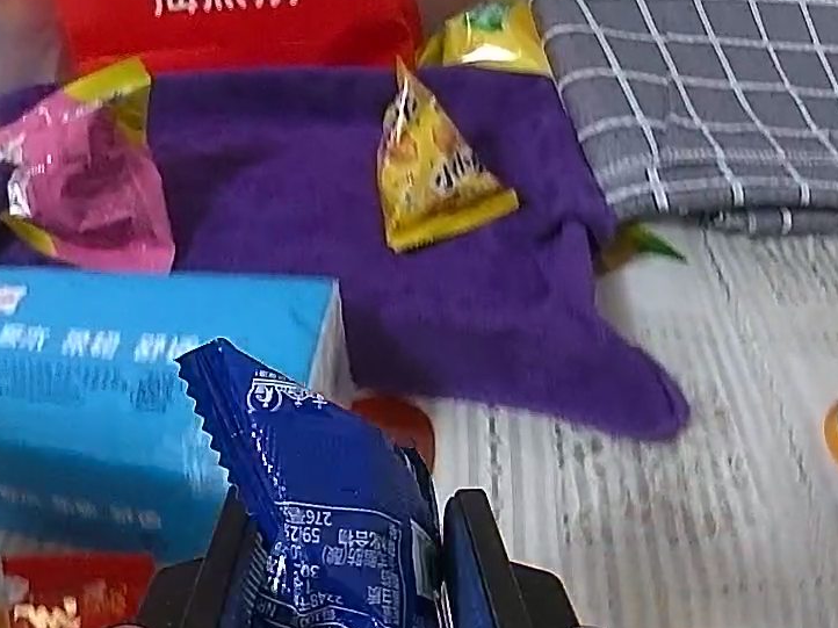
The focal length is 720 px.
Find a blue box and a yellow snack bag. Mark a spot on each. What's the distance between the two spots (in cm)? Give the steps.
Blue box: pixel (112, 409), depth: about 21.0 cm
Yellow snack bag: pixel (436, 177), depth: about 33.1 cm
Gap across the image: about 14.8 cm
Depth gap = 33.1 - 21.0 = 12.1 cm
Total distance = sqrt(gap across the image^2 + depth gap^2) = sqrt(14.8^2 + 12.1^2) = 19.1 cm
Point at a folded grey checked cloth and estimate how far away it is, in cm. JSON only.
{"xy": [761, 72], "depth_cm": 37.3}
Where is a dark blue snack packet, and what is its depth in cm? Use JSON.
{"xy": [332, 502], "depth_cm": 9.6}
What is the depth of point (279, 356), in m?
0.220
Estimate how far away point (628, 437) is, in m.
0.255
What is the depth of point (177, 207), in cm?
37.6
